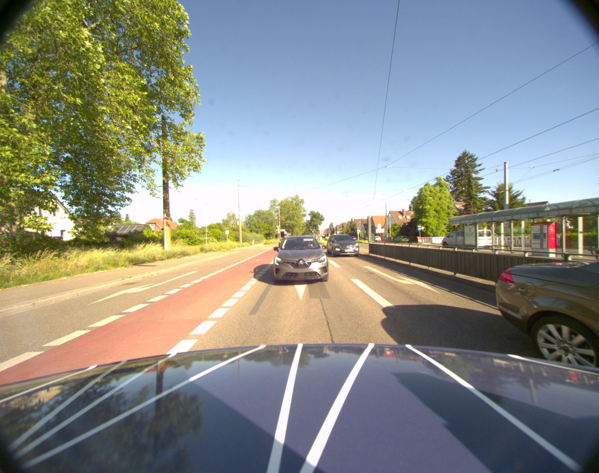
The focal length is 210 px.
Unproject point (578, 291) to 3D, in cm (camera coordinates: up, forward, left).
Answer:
(-52, 206, -271)

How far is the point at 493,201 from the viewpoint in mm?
45943

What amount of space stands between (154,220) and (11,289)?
68475mm

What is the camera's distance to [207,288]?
282 inches

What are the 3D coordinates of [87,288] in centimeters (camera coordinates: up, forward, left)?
(-169, 720, 729)

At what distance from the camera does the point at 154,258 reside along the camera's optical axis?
12599mm

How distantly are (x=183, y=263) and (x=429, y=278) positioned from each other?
1360 cm

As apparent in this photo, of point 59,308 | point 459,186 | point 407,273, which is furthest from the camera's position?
point 459,186

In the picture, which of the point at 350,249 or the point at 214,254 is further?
the point at 214,254

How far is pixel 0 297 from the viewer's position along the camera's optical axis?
605 cm

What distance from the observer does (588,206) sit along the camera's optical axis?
958 cm

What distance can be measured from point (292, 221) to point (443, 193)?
4814 centimetres

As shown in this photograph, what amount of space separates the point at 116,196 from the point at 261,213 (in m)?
52.1

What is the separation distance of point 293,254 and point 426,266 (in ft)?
18.1

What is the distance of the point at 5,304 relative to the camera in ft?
17.9

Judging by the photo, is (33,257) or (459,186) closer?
(33,257)

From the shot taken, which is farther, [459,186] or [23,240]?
[459,186]

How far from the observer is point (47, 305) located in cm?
554

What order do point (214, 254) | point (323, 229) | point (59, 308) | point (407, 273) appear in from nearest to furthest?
point (59, 308) < point (407, 273) < point (214, 254) < point (323, 229)

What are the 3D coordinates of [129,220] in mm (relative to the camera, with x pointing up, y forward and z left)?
(5943, 66811, 54216)

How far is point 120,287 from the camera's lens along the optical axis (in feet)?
25.2

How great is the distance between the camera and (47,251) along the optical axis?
10056mm

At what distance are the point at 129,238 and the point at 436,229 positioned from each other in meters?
49.9
